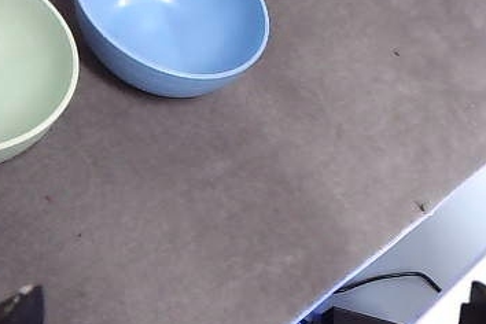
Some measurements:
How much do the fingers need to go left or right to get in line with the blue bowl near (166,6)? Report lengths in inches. Left: 2.7 in
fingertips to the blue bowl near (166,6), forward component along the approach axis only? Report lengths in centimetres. Approximately 37.9 cm
